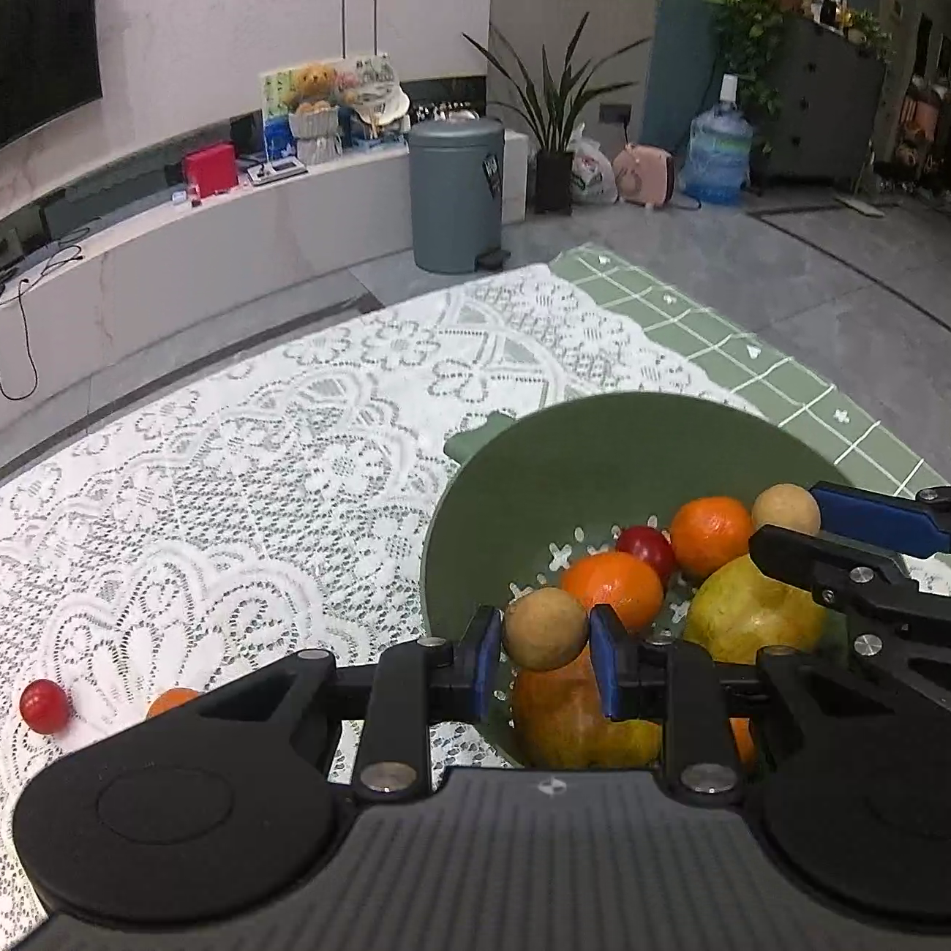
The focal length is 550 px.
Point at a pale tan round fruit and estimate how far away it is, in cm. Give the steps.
Pixel: (546, 625)
Edge pixels: (544, 587), (544, 670)
Span in pixels = 670 - 587 = 83 px
Real span ≈ 2.3 cm
Depth = focal length * real span / span in pixels = 550 * 2.3 / 83 = 15.2 cm
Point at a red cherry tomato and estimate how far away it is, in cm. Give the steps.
Pixel: (655, 546)
Edge pixels: (624, 529), (674, 569)
Span in pixels = sqrt((674 - 624)^2 + (569 - 529)^2) = 64 px
Real span ≈ 3.3 cm
Depth = focal length * real span / span in pixels = 550 * 3.3 / 64 = 28.4 cm
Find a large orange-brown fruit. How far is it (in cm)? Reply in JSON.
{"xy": [562, 731], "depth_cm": 17.4}
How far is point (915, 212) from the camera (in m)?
2.774
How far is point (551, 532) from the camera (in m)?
0.280
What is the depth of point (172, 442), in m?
0.329
